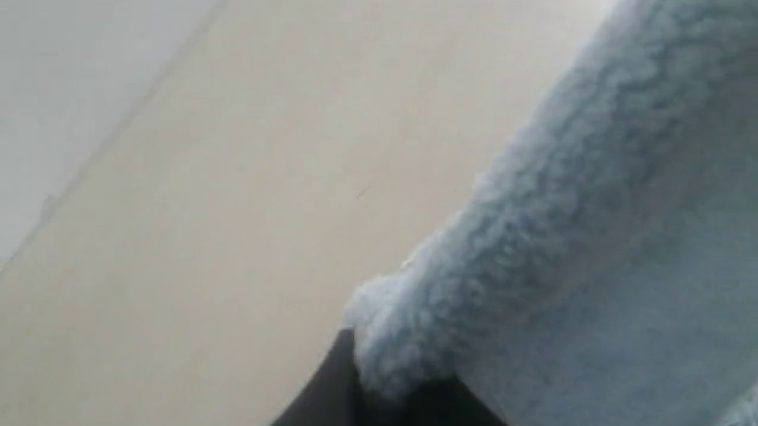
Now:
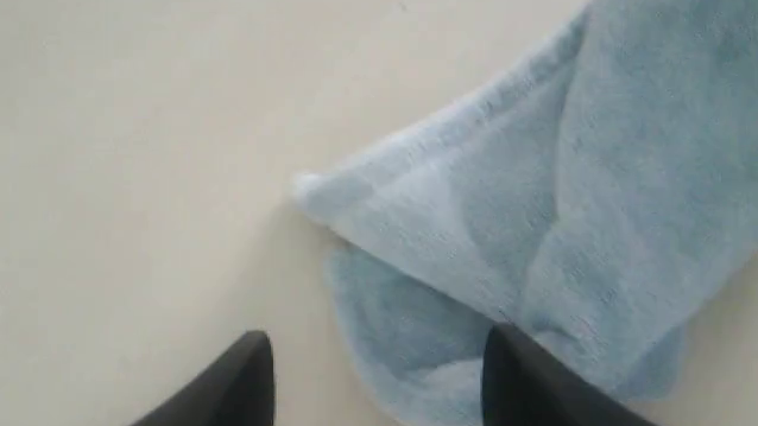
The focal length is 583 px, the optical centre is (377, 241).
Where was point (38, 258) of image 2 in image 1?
out of view
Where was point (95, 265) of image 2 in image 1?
out of view
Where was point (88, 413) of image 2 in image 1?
out of view
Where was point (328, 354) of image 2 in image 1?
out of view
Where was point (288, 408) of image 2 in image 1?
out of view
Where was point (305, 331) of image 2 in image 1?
out of view
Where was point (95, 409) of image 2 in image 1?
out of view
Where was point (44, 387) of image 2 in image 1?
out of view
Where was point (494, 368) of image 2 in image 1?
on the gripper
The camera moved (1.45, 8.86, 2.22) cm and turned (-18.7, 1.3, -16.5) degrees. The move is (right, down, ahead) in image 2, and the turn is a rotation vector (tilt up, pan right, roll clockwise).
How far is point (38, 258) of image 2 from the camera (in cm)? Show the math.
Match in image 1: out of view, so can't triangulate
Depth by eye ~ 33.7 cm
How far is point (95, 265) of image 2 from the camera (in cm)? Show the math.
Match in image 1: out of view, so can't triangulate
Depth by eye ~ 33.5 cm
